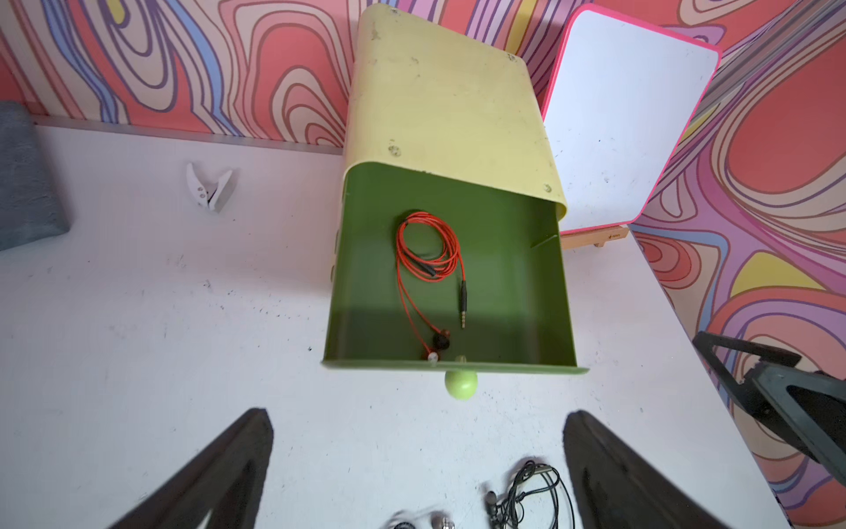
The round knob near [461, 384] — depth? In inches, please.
8.1

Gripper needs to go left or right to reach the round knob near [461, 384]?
right

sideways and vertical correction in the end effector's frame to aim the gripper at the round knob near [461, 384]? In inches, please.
right 1.0; down 3.1

